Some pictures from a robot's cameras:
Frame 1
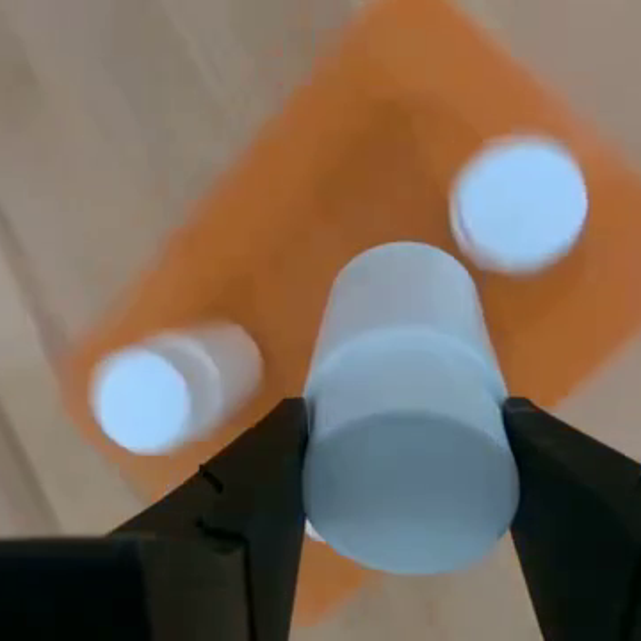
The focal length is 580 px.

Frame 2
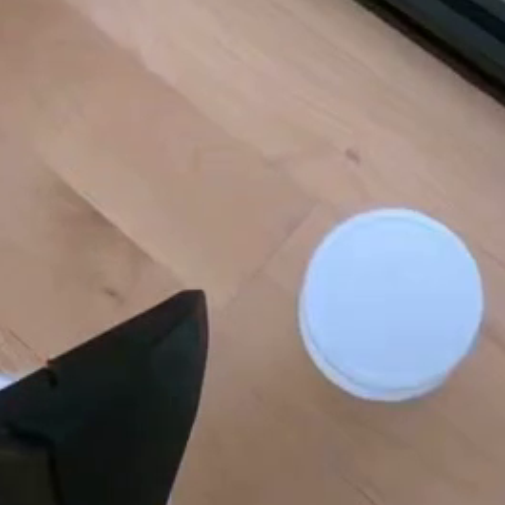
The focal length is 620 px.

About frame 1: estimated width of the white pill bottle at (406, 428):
3.2 centimeters
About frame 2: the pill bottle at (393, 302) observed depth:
12.0 centimeters
